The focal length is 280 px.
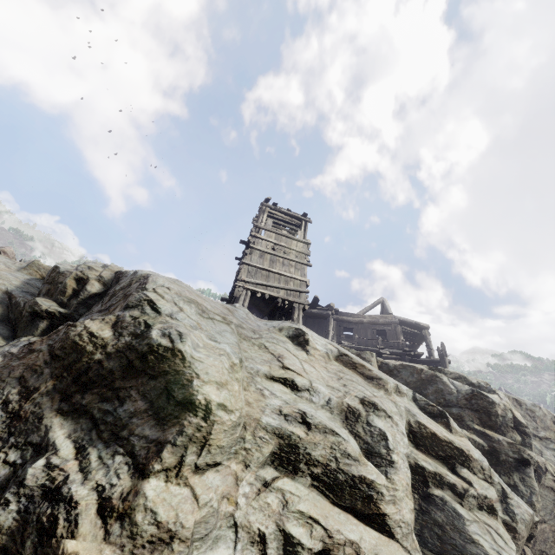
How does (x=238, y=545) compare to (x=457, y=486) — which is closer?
(x=238, y=545)

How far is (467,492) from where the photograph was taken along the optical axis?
4715 mm

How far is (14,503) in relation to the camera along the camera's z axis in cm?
225

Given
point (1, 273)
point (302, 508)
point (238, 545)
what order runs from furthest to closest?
point (1, 273) → point (302, 508) → point (238, 545)

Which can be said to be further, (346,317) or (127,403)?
(346,317)

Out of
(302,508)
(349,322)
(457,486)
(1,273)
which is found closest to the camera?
(302,508)

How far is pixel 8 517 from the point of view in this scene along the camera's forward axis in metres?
2.21

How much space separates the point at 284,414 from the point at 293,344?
2.02m

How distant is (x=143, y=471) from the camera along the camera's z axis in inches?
93.4

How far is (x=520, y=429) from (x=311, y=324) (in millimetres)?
15320

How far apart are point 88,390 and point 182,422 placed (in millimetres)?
1226

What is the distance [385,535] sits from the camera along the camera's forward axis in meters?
3.59

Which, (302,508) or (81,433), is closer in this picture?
(81,433)

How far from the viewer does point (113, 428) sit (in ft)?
8.79

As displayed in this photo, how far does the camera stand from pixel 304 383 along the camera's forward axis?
4.37m

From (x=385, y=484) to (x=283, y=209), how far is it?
14.4m

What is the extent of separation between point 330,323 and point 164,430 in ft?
58.5

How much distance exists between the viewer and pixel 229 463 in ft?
9.91

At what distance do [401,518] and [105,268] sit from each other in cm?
620

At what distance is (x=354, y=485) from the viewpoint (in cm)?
354

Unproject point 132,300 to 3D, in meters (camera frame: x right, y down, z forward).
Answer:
(-1.84, 0.29, 3.52)

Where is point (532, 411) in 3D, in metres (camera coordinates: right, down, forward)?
(9.13, 4.79, 9.92)

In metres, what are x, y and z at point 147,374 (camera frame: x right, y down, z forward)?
(-1.32, 0.98, 2.82)
